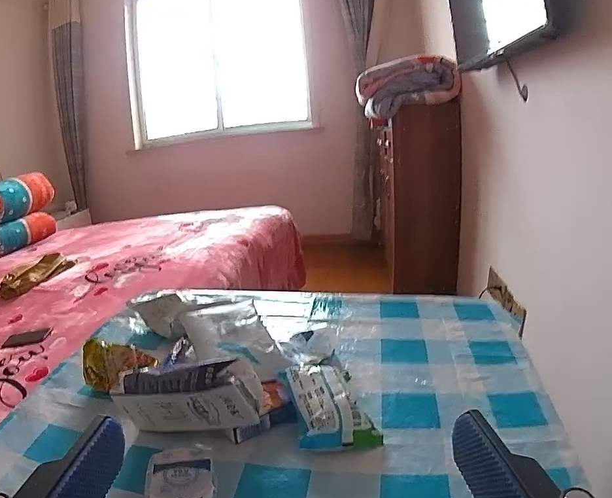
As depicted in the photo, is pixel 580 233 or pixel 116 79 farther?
pixel 116 79

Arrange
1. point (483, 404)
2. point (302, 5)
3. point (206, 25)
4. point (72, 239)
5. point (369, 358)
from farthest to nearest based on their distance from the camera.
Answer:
point (206, 25) → point (302, 5) → point (72, 239) → point (369, 358) → point (483, 404)

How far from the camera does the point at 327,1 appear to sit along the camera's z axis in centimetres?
247.3

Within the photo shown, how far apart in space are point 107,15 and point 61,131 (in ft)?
3.465

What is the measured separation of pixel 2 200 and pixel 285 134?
191.2 cm

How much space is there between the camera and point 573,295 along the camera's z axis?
0.706 meters

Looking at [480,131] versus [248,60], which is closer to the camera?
[480,131]

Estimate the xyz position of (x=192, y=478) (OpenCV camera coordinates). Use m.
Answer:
(-0.087, 0.172, 0.262)

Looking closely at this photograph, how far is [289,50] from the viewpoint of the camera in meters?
2.686

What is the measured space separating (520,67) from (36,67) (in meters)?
3.483

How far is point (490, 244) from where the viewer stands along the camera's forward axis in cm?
130.2

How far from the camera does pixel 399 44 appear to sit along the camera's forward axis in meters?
2.467

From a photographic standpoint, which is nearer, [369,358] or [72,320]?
[369,358]

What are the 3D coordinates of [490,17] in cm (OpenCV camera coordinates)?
(50.3, -65.3, 89.3)

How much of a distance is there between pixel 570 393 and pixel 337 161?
2347 mm

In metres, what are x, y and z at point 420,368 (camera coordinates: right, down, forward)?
(0.130, 0.132, 0.426)

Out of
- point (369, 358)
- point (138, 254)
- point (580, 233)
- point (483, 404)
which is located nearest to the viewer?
point (483, 404)

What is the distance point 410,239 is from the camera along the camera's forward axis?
1783 mm

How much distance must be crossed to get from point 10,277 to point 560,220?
1.613m

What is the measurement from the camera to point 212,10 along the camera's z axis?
8.735 feet

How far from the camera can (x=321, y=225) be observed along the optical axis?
2.949 metres

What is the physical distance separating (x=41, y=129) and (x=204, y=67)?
1.468 m

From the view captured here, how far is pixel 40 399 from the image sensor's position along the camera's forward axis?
373mm
